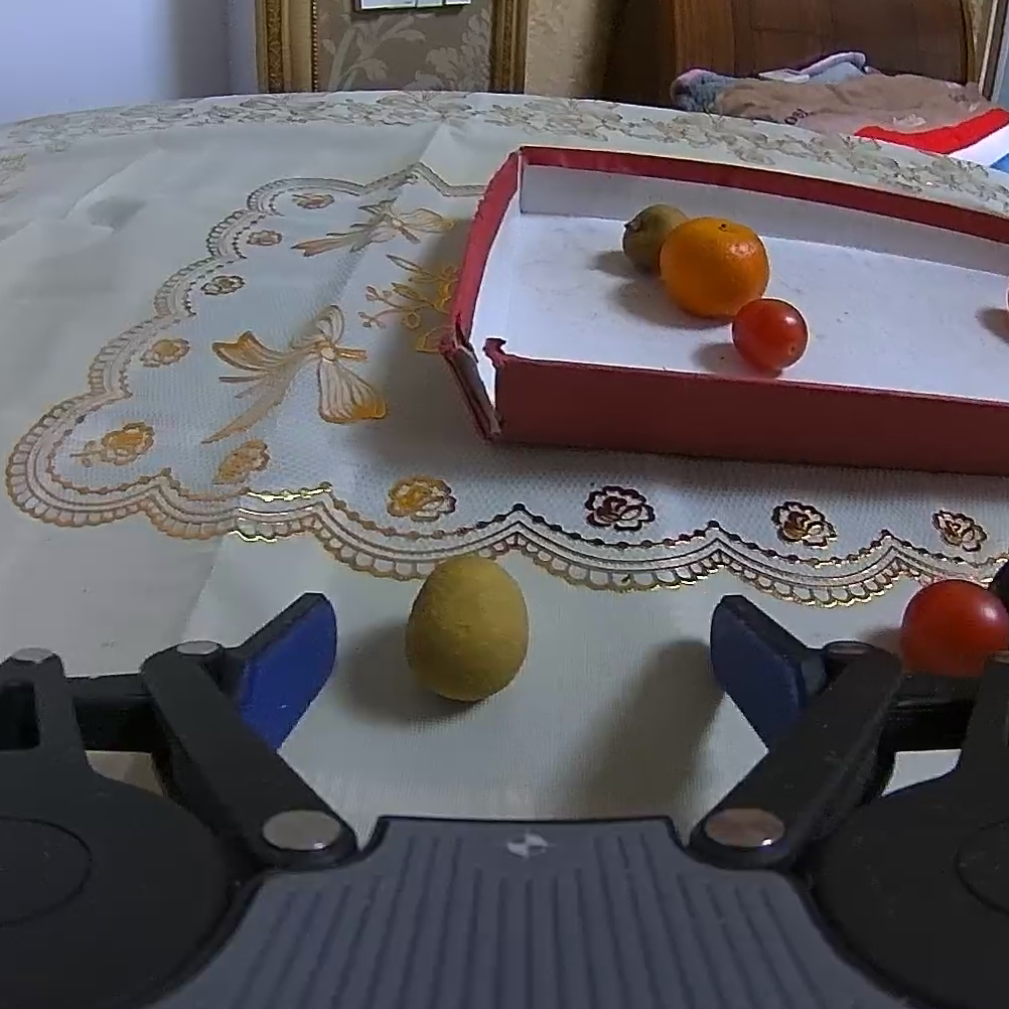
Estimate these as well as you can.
**Question:** Pushing the small tan round fruit at pixel (467, 618) in a straight line until it touches the red tomato at pixel (769, 332): which way does the small tan round fruit at pixel (467, 618) travel in the camera's view, right or left?
[a] left
[b] right
**Answer:** b

**Question:** Which one, the red tomato at pixel (769, 332) or the small tan round fruit at pixel (467, 618), is not the rightmost of the two?
[a] the red tomato
[b] the small tan round fruit
**Answer:** b

